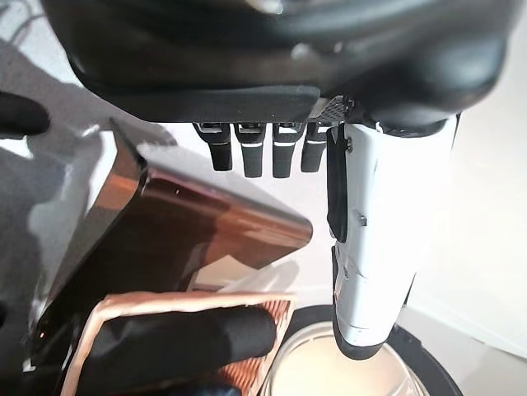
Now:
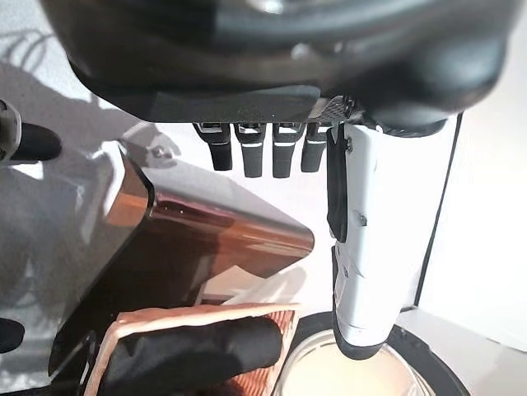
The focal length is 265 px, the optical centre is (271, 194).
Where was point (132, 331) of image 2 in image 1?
[120, 313]
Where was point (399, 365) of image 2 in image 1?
[391, 360]
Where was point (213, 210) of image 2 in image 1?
[210, 192]
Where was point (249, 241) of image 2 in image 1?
[246, 227]
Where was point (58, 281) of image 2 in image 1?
[43, 263]
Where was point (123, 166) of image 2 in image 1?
[116, 146]
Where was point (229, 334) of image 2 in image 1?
[221, 322]
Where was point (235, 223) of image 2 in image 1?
[231, 208]
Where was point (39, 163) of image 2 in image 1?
[26, 139]
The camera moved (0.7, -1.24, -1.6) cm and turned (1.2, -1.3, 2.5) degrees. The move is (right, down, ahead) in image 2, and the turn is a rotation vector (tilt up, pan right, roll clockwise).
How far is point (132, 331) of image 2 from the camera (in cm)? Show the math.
In image 1: (120, 313)
Lens distortion: small
Without the rotation = (120, 313) rotated by (-1.2, 1.3, -2.5) degrees = (132, 325)
Disparity in y = 325 - 331 = -6 px, too small to triangulate
Depth by eye ~ 23.2 cm
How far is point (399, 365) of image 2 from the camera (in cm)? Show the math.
In image 1: (391, 360)
Lens distortion: small
Without the rotation = (391, 360) rotated by (-1.2, 1.3, -2.5) degrees = (407, 364)
Disparity in x = 407 - 399 = 8 px, too small to triangulate
Depth by eye ~ 49.6 cm
